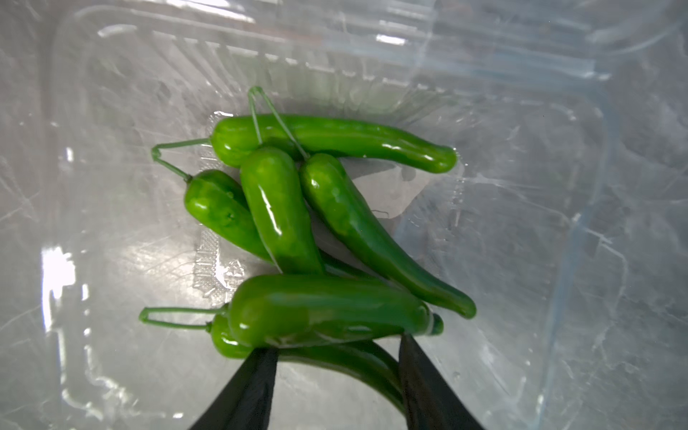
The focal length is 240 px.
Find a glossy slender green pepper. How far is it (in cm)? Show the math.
Pixel: (335, 199)
Endpoints: (303, 163), (440, 306)
Size in the image = sqrt((440 - 303)**2 + (306 - 163)**2) = 198 px
Actual size ~ 9.9 cm
Depth = focal length * actual size / size in the image = 240 * 9.9 / 198 = 12.0 cm
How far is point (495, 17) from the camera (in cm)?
12.9
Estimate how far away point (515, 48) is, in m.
0.132
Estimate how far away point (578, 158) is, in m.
0.143
